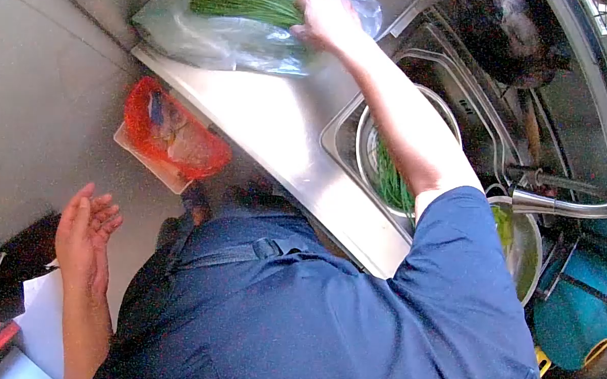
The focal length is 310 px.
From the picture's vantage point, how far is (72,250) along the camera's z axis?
309 millimetres

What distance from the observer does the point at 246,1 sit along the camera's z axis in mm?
452

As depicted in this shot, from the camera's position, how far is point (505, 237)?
77.8 centimetres

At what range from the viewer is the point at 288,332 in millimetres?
223

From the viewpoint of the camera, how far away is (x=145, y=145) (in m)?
0.654

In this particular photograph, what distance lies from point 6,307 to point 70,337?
18.54 inches

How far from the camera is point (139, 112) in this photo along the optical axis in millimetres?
617

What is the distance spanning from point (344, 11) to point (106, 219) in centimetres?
45.8

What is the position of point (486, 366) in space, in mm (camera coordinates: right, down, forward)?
(129, 110, 157)

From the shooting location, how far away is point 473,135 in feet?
2.519

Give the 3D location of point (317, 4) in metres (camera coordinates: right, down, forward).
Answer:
(0.033, -0.268, 0.398)

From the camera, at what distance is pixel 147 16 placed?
0.397m

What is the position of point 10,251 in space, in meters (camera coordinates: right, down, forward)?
(-0.655, 0.132, 0.465)

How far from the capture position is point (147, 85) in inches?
23.30
